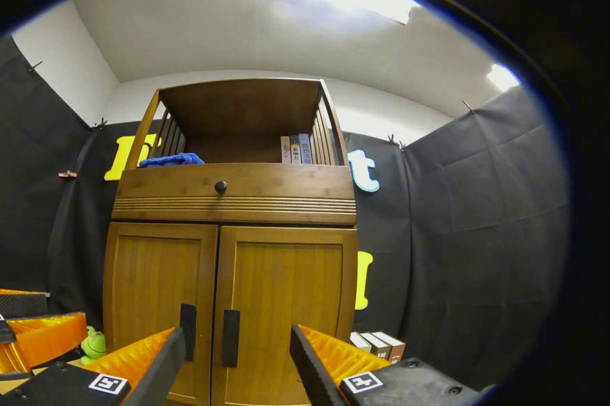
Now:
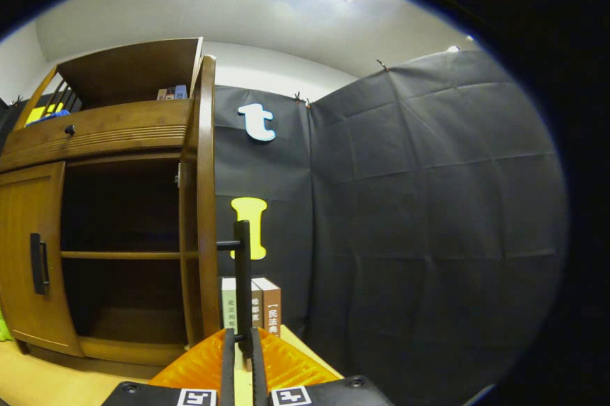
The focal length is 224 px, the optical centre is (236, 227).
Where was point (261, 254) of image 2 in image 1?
[363, 305]
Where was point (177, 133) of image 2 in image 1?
[347, 209]
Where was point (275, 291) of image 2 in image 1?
[401, 346]
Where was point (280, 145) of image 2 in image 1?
[382, 195]
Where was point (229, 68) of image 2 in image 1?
hidden
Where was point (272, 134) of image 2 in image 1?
[377, 184]
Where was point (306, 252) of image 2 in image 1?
[402, 301]
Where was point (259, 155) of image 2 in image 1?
[367, 205]
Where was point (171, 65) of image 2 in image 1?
[290, 108]
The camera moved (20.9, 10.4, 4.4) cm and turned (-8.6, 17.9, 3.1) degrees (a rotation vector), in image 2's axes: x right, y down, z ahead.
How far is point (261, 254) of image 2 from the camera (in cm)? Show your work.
Same point in image 1: (363, 305)
Lens distortion: too large to triangulate
Estimated depth ≈ 109.4 cm
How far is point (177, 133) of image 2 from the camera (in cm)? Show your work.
Same point in image 1: (347, 209)
Lens distortion: too large to triangulate
Estimated depth ≈ 42.2 cm
